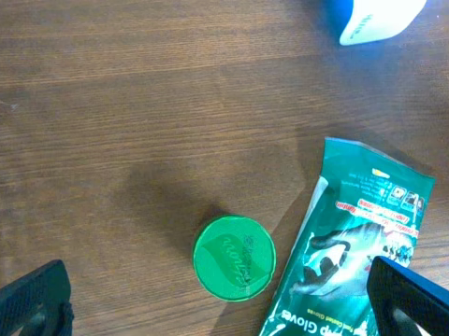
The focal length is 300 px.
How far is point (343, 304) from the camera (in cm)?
30.1
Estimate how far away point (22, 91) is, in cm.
32.6
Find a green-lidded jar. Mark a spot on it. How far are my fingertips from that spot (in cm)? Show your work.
Where the fingertips would meet: at (217, 276), depth ≈ 9.5 cm
Green-lidded jar: at (233, 250), depth ≈ 24.4 cm
Forward = object depth - fingertip depth = 24.4 - 9.5 = 14.9 cm
Right of the fingertips ≈ 1.1 cm
Down from the fingertips ≈ 3.2 cm
Distance = √(forward² + right² + down²) = √(14.9² + 1.1² + 3.2²) = 15.3 cm
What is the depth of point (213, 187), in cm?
32.9
